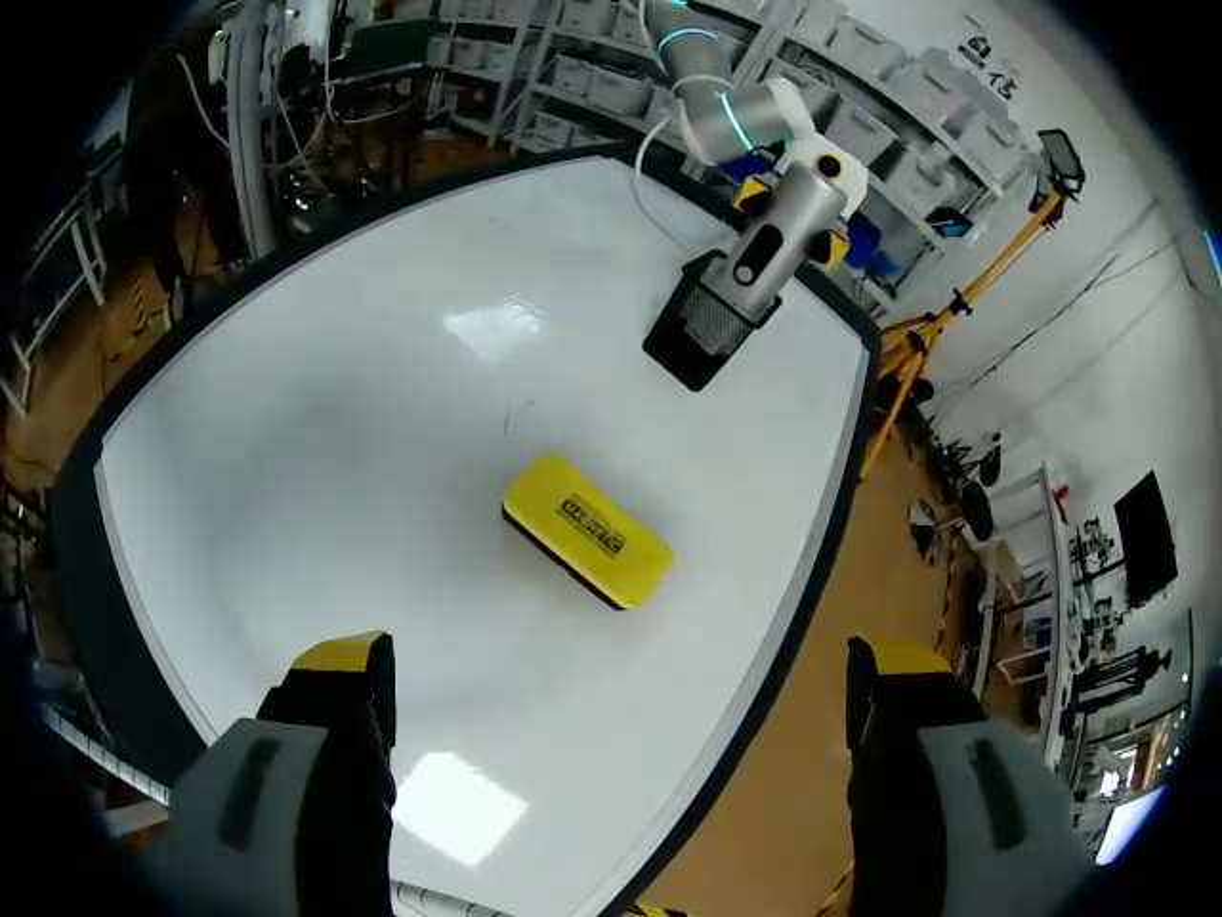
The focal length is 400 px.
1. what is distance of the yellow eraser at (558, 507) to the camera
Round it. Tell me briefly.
It's roughly 24 centimetres from the lens.
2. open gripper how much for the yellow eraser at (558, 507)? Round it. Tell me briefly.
That'd be about 5 centimetres.
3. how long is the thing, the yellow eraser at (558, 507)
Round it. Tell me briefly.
My estimate is 11 centimetres.
